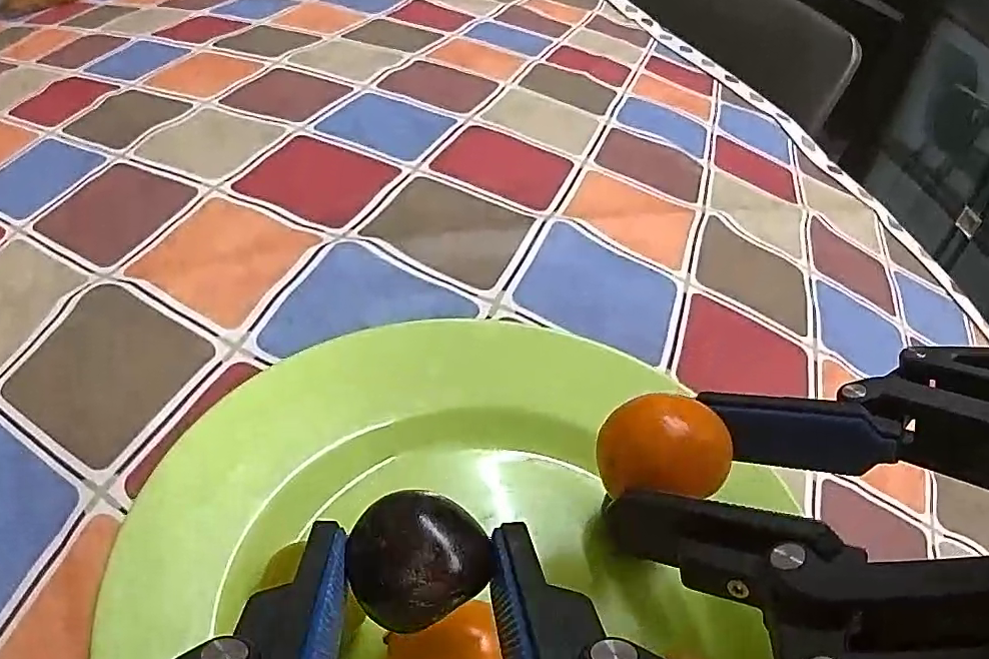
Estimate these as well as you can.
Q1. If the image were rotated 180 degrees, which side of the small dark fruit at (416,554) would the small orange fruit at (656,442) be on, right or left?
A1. left

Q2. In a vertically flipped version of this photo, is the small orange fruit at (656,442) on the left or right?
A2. right

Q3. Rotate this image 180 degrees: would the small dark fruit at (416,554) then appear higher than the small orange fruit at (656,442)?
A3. yes

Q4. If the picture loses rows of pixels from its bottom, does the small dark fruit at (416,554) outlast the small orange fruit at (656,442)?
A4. no

